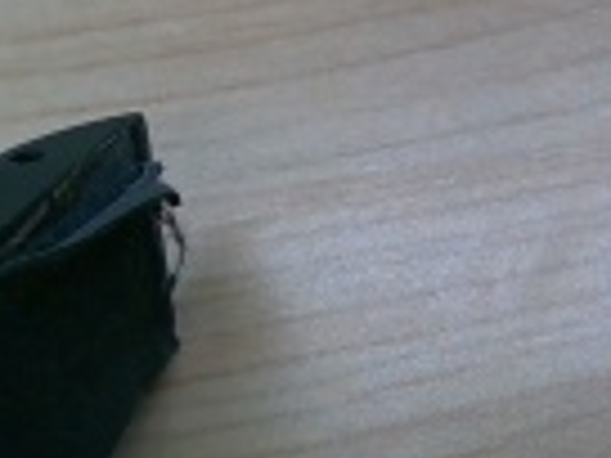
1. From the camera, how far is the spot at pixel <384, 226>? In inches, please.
4.6in
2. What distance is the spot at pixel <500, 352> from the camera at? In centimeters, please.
11.0cm
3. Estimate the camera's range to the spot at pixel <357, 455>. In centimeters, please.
11.1cm
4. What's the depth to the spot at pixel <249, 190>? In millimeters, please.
123mm
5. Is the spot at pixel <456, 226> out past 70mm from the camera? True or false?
true
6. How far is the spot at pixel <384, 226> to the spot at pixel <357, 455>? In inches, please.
1.0in
